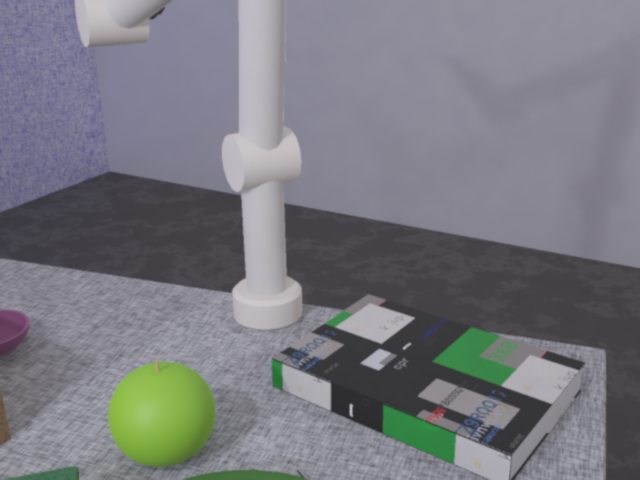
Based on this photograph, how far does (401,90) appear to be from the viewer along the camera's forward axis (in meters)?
3.203

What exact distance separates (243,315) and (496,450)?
12.70 inches

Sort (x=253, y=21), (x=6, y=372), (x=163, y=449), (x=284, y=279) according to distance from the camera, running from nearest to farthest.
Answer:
(x=163, y=449)
(x=253, y=21)
(x=6, y=372)
(x=284, y=279)

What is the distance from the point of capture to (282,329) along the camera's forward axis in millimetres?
803

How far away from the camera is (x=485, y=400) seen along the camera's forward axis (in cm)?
62.7

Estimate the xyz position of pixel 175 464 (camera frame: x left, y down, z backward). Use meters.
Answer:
(0.113, 0.175, -0.591)

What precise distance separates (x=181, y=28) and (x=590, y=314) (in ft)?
7.534

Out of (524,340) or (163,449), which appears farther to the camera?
(524,340)

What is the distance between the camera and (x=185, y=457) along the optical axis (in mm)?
583

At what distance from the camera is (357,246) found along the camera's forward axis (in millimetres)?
3199

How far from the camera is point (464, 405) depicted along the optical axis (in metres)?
0.621

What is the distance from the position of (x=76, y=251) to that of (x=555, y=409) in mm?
2829

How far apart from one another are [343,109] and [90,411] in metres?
2.815

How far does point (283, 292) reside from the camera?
0.805 meters

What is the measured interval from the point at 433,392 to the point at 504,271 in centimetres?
239.5

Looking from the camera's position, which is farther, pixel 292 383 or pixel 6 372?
pixel 6 372

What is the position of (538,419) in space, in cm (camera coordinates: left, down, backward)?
(-17.3, 14.2, -60.2)

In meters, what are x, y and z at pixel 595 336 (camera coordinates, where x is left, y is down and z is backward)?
(-0.901, 0.315, -2.480)

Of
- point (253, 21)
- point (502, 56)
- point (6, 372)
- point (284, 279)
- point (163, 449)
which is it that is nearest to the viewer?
point (163, 449)

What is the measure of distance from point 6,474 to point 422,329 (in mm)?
386

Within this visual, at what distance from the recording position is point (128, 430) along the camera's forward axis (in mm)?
565

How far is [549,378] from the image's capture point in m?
0.656

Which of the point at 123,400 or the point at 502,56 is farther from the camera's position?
the point at 502,56
